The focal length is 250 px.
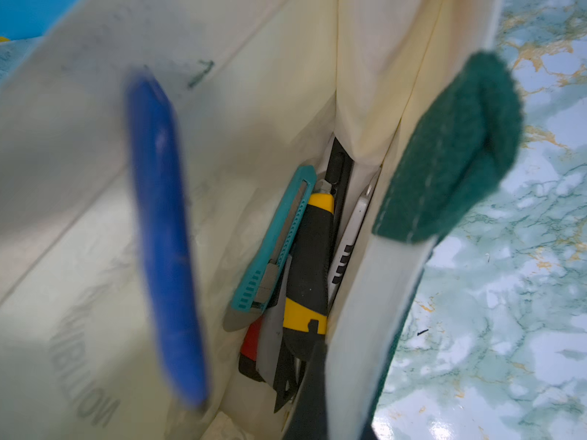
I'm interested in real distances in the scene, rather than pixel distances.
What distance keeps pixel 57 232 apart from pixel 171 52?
59 millimetres

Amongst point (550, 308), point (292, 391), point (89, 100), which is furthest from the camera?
point (550, 308)

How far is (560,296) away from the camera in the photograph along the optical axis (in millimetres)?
215

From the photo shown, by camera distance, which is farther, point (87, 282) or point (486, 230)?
point (486, 230)

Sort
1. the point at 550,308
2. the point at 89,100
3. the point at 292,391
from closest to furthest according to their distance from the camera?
1. the point at 89,100
2. the point at 292,391
3. the point at 550,308

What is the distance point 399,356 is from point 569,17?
40.2cm

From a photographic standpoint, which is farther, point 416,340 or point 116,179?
point 416,340

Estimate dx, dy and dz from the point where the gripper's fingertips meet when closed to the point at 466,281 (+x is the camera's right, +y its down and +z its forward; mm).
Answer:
(166, 10, 140)

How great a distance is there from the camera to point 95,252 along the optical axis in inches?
3.40

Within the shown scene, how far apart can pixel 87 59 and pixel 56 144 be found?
0.88 inches

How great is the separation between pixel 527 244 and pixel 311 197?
0.227m

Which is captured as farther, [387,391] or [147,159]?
[387,391]

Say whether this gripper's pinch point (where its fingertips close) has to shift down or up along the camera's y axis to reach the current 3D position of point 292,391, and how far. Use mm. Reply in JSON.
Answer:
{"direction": "down", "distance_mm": 67}

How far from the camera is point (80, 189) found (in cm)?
7.9

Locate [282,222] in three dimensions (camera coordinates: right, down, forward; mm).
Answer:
(-7, 1, 195)

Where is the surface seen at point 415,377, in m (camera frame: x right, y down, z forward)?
(0.123, 0.148, 0.237)

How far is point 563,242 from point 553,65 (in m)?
0.184

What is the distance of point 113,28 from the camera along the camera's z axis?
70 mm

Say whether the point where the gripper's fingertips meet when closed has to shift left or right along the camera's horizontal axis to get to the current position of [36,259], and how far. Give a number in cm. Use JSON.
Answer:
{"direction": "left", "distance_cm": 8.2}

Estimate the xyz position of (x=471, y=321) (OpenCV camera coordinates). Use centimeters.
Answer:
(17.9, 9.6, 23.0)

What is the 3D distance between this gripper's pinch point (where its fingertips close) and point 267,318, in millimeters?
109

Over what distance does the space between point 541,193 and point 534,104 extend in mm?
93

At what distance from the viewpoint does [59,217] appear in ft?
0.254

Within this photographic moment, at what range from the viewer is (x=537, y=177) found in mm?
230

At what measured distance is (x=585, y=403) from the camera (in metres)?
0.202

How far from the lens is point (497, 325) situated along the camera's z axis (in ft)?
0.737

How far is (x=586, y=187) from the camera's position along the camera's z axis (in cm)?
21.9
